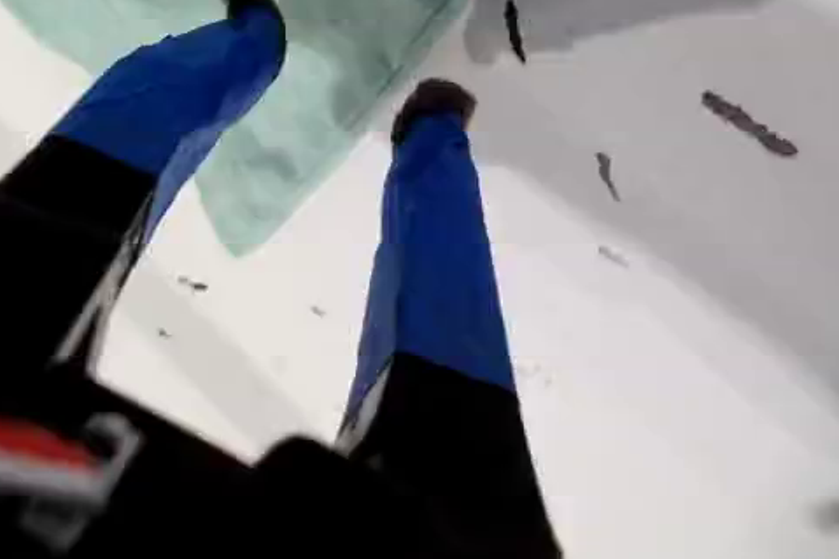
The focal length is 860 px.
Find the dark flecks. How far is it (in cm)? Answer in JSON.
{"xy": [747, 121], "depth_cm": 16.1}
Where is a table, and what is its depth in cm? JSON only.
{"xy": [755, 346], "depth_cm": 18.5}
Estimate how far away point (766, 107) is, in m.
0.16
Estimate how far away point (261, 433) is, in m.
0.31
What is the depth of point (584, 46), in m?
0.17
